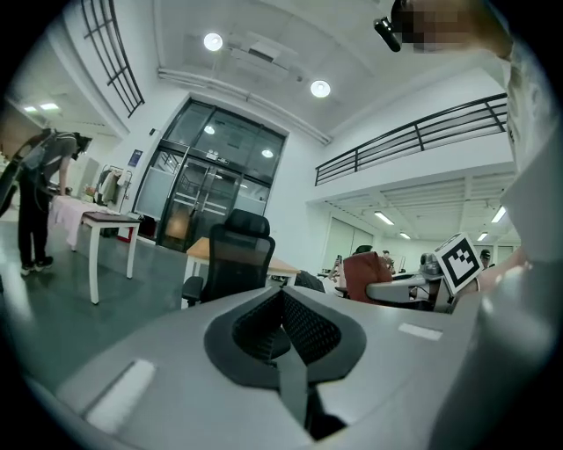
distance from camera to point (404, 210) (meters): 3.06
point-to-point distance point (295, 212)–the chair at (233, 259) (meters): 3.17
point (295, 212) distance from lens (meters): 3.93
